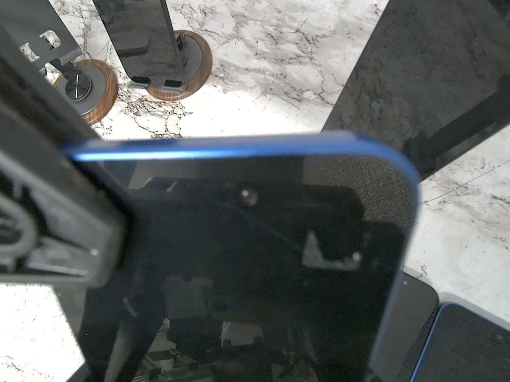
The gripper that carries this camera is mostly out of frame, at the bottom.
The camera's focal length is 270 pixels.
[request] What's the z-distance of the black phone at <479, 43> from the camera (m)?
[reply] The black phone at <479, 43> sits about 0.105 metres away.
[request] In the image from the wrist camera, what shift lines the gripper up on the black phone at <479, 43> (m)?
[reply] 0.102 metres to the right and 0.091 metres up, then it's aligned.
